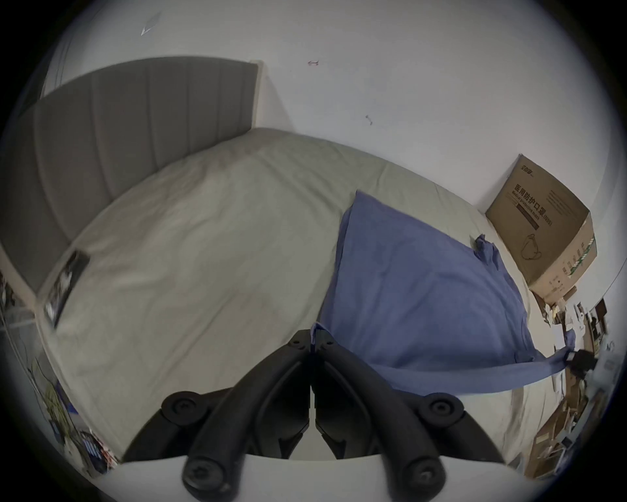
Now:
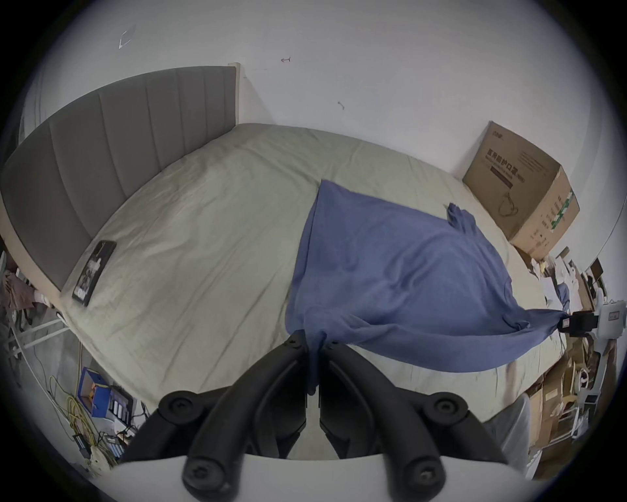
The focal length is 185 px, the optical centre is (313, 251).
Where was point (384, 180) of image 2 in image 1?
[415, 214]
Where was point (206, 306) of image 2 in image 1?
[179, 384]
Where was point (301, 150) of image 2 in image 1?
[322, 165]
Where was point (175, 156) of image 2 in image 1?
[177, 156]
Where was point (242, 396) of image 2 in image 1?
on the gripper
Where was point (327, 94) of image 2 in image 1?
[355, 106]
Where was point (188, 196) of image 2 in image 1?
[177, 211]
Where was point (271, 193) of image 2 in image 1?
[281, 220]
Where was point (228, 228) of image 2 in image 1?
[217, 268]
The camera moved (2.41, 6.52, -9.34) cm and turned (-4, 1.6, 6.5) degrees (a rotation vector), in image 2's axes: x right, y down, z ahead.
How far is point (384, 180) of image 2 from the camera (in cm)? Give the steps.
Same point in image 1: (415, 214)
Lens distortion: too large to triangulate
Estimated depth ≈ 55.8 cm
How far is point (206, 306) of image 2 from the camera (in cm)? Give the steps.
Same point in image 1: (179, 384)
Lens distortion: too large to triangulate
Estimated depth ≈ 22.2 cm
